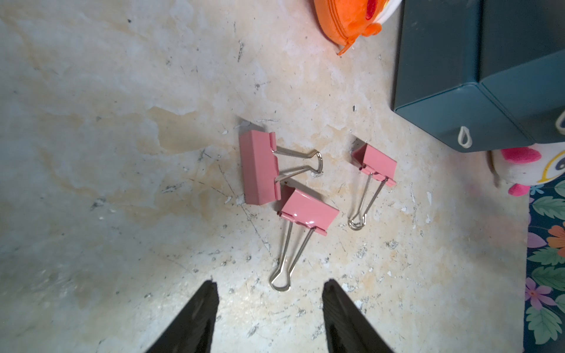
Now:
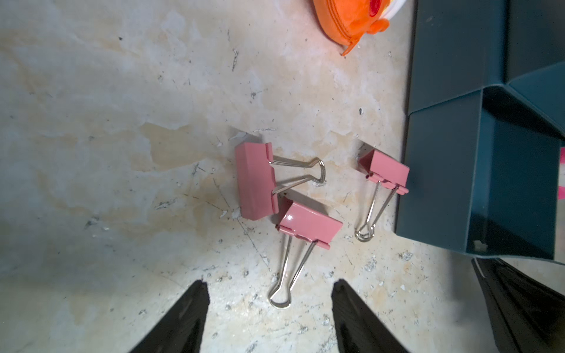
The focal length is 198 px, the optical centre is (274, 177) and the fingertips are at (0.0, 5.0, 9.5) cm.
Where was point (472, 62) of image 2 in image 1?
[451, 64]
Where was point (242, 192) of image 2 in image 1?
[246, 179]
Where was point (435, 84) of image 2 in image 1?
[419, 85]
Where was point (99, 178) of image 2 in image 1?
[106, 159]
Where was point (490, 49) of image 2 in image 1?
[466, 52]
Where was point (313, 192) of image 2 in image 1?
[311, 182]
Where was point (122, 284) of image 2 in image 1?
[128, 267]
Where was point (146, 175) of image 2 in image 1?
[153, 158]
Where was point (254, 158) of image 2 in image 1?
[259, 146]
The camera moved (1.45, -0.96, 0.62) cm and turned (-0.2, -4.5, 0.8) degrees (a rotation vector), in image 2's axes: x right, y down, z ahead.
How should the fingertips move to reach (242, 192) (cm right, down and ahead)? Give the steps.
In image 1: (246, 179)
Lens distortion: small
Corrected for the turn = (246, 179) rotated by (0.2, 4.5, -0.8) degrees = (262, 179)
Shift in x = 262 - 242 = 20 px
Pixels from centre = 262 - 274 = -12 px
Depth = (focal length * move right - pixels from centre * move ahead) / shift = (198 * 1.45 - (-12) * 0.62) / 20 = (287.1 - (-7.44)) / 20 = 294.54 / 20 = 14.7 cm
Right of the camera = (x - centre x) * depth / focal length = (242 - 274) * 14.7 / 198 = -2.4 cm
Down from the camera = (y - centre y) * depth / focal length = (192 - 177) * 14.7 / 198 = 1.1 cm
From the fingertips = (right, down, depth) - fingertips = (-2.4, 1.1, 14.7) - (0.0, 5.0, 9.5) = (-2.4, -3.9, 5.2) cm
Between the fingers? no
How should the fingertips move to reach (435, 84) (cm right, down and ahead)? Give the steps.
In image 1: (419, 85)
Lens distortion: small
Corrected for the turn = (419, 85) rotated by (0.2, 4.5, -0.8) degrees = (443, 76)
Shift in x = 443 - 435 = 8 px, too small to triangulate
Depth by eye ≈ 19.5 cm
Right of the camera ≈ 16.0 cm
Down from the camera ≈ -8.6 cm
From the fingertips = (right, down, depth) - fingertips = (16.0, -8.6, 19.5) - (0.0, 5.0, 9.5) = (16.0, -13.6, 10.0) cm
Between the fingers? no
